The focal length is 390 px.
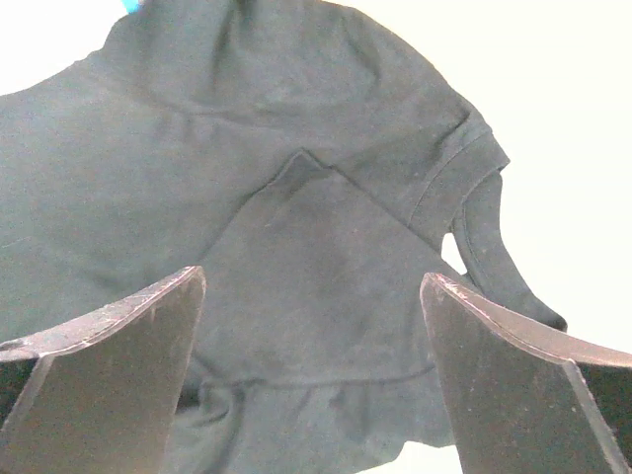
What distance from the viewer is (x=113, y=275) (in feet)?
1.03

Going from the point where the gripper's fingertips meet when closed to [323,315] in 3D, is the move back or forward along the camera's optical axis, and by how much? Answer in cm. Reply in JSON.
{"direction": "forward", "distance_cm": 14.5}

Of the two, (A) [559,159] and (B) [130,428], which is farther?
(A) [559,159]

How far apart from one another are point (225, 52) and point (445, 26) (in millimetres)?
164

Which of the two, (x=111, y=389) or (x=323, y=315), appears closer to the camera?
(x=111, y=389)

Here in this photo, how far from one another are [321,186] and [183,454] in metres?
0.24

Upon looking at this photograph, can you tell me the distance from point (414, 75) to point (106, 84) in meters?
0.21

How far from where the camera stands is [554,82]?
0.910ft

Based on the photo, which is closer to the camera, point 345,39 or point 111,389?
point 111,389

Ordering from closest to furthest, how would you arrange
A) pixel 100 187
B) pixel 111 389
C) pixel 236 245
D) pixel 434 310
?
pixel 111 389 < pixel 434 310 < pixel 100 187 < pixel 236 245

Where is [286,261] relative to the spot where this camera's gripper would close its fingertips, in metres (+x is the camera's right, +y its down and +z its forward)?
(-0.021, 0.001, 0.149)

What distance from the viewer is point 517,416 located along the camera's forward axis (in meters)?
0.08

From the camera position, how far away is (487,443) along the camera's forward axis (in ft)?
0.31

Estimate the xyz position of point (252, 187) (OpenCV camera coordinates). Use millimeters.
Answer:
(-51, -38, 301)

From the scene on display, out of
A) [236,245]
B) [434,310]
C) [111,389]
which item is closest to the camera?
[111,389]

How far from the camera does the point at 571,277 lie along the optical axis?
275 millimetres

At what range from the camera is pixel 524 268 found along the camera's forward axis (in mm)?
279

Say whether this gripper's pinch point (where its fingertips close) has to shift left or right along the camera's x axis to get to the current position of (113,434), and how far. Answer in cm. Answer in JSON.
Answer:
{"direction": "left", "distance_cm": 4.3}

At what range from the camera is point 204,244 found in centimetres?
30.5

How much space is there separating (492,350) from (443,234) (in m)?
0.20

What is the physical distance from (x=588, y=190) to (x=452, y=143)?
10.1cm

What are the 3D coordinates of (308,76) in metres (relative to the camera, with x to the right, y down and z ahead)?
(-0.006, -0.116, 0.280)

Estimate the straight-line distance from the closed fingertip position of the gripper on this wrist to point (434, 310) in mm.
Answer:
47

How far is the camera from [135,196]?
10.96 inches

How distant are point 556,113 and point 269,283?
246 mm

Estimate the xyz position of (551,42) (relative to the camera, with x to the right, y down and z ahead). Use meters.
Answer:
(0.170, -0.140, 0.277)

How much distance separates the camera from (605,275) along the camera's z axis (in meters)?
0.27
